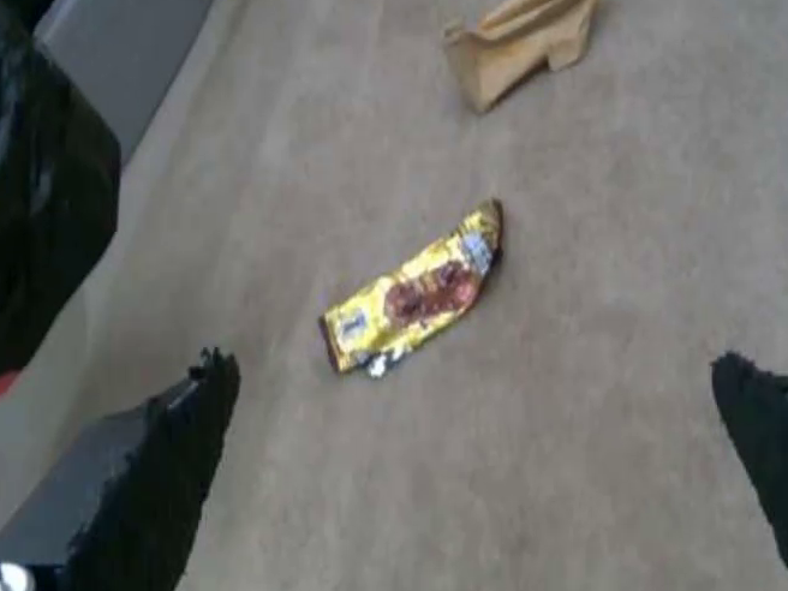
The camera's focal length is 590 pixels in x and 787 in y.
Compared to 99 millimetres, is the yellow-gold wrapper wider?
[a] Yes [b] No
b
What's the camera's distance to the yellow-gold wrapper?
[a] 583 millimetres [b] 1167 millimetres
a
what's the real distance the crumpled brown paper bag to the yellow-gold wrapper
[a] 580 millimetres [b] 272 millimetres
b
